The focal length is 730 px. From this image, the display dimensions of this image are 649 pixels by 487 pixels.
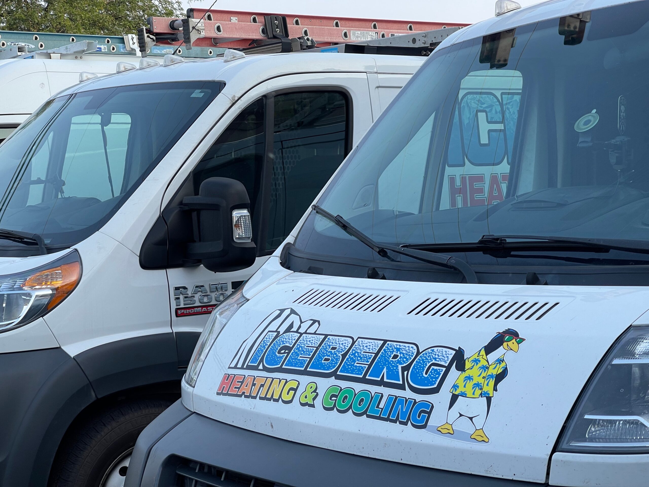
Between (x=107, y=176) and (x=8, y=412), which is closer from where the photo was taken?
(x=8, y=412)

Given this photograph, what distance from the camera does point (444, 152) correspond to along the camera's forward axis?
8.68 ft

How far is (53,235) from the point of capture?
124 inches

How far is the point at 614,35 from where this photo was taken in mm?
2301

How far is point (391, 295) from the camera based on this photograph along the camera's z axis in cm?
198

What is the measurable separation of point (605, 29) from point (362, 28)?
4680 millimetres

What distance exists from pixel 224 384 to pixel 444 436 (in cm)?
72

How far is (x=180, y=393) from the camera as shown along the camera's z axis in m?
3.28

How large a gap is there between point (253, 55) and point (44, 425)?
6.86 ft

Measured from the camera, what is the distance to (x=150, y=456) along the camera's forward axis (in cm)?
203

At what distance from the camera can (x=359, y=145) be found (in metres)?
2.84

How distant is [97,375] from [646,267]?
2.12 meters

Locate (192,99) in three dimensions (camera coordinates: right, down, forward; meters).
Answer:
(-0.62, -0.68, 3.44)

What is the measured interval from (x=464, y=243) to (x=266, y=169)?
1635 mm

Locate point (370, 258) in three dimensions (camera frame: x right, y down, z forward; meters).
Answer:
(0.14, 0.05, 2.24)

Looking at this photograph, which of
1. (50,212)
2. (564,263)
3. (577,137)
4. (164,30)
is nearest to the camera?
(564,263)

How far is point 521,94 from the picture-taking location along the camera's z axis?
262 cm

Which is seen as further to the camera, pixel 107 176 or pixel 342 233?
pixel 107 176

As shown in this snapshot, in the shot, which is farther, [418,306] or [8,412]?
[8,412]

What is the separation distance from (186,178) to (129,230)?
35 centimetres

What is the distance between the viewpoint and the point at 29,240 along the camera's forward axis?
317 centimetres

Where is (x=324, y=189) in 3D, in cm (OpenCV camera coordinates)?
(0, -21, 278)

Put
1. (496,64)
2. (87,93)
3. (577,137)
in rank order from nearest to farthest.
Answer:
(577,137), (496,64), (87,93)
